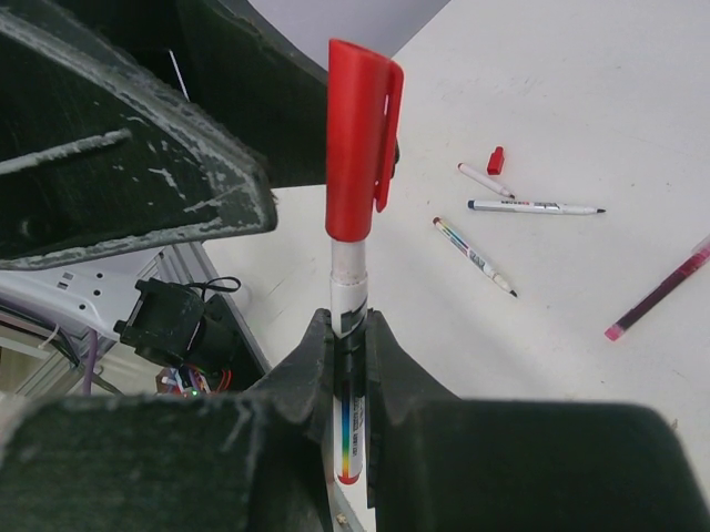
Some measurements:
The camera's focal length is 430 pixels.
Operator: Is the spot at (629, 355) more than 20 cm from where the picture was taken?
Robot: Yes.
Operator: Is the spot at (115, 241) more than 7 cm from where the picture was taken?
Robot: Yes.
Operator: Is the spot at (277, 177) more than 27 cm from where the picture was taken?
Robot: No.
Operator: Is the spot at (152, 113) more than 10 cm from where the picture was taken?
Robot: No.
